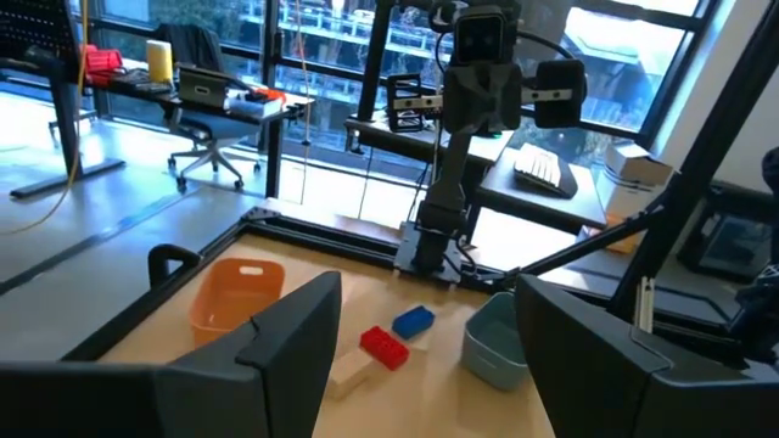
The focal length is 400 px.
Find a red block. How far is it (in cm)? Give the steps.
Position in the image: (380, 344)
Endpoints: (364, 332), (403, 363)
Size in pixels = √((403 - 364)² + (363 - 332)²) = 50 px
Physical size ≈ 6.9 cm
Distance = focal length · physical size / size in pixels = 400 · 6.9 / 50 = 55.2 cm
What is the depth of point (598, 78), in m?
3.193
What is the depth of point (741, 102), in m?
0.546
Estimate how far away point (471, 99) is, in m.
0.371
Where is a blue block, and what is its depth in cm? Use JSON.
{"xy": [412, 323], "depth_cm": 60.7}
